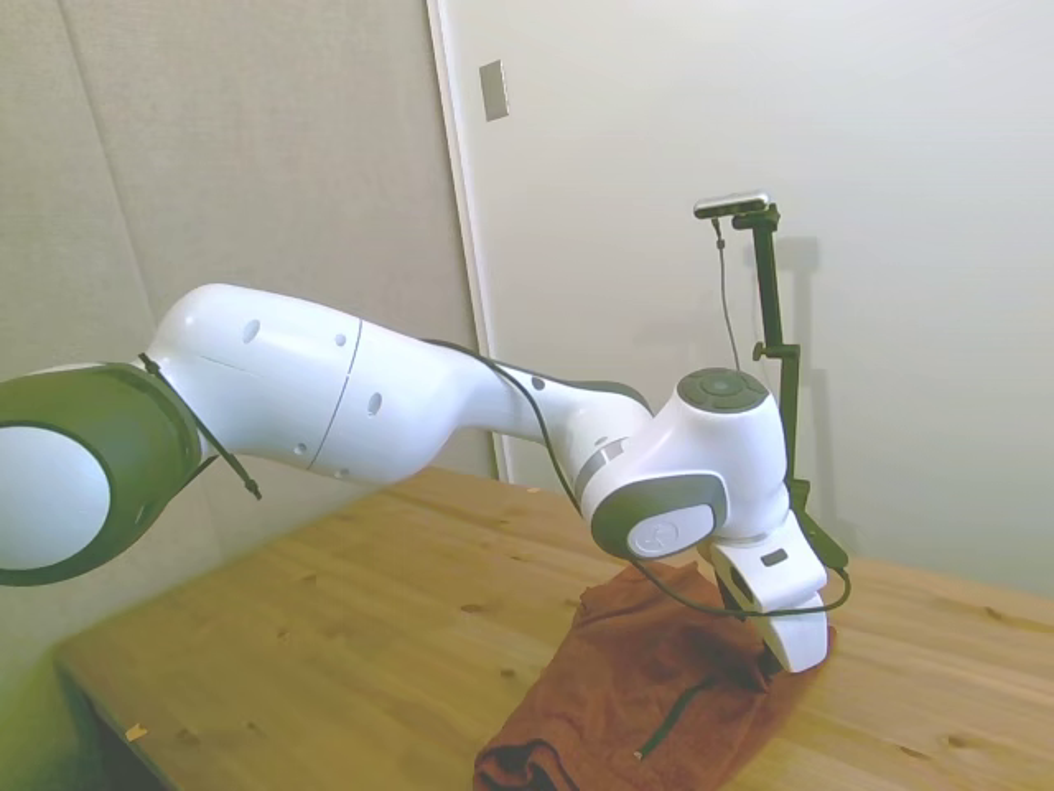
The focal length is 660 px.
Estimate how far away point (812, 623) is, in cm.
53.5
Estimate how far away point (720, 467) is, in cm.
50.4
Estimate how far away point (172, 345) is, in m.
0.376
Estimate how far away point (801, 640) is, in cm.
53.8
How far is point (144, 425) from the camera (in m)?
0.336
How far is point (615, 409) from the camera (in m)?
0.576
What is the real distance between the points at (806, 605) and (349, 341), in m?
0.415
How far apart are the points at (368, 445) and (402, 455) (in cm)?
2.4
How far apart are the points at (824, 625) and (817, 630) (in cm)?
0.7
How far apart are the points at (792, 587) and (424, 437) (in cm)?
32.2
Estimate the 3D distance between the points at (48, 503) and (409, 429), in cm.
18.7
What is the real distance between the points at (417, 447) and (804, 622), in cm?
35.0
